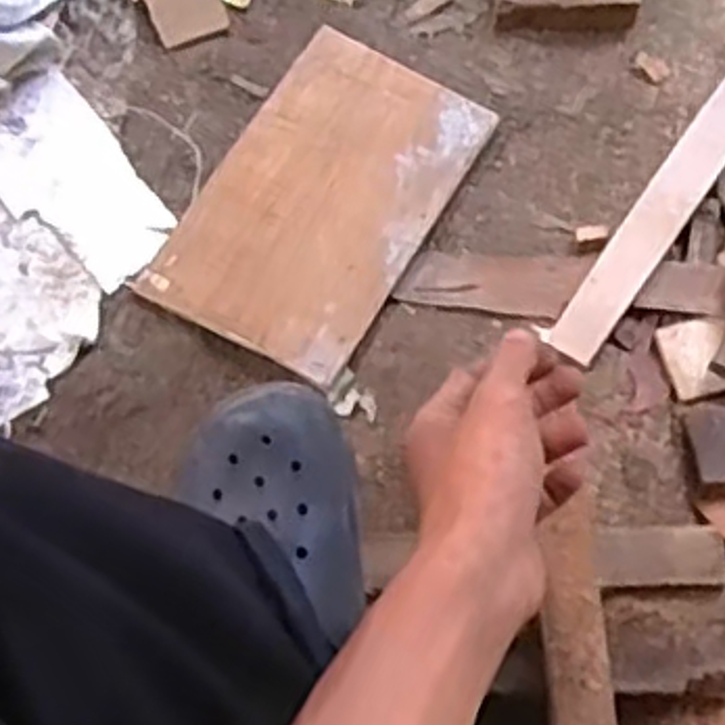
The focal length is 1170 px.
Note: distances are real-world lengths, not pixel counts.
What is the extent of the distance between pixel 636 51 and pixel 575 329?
0.26 m

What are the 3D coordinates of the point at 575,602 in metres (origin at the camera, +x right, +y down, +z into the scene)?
(0.127, 0.141, 0.701)

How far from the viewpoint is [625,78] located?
0.94 meters

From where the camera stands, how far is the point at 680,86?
93.1 cm

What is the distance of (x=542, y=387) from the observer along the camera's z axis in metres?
0.55

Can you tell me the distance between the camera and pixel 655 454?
84.2 centimetres

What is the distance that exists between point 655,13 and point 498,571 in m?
0.66

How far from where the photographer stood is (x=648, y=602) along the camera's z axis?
2.485 feet

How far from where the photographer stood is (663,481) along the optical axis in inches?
32.80

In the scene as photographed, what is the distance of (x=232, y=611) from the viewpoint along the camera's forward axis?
1.783 ft

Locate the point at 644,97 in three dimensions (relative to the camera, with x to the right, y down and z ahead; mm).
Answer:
(229, -216, 930)

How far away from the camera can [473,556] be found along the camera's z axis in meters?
0.45

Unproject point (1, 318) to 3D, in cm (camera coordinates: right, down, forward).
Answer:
(-27.6, -3.5, 91.1)

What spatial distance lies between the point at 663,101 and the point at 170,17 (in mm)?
420

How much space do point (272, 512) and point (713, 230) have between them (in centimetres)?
41.3

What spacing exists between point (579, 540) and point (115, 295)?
40.4cm

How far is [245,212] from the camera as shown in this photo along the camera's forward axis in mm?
906
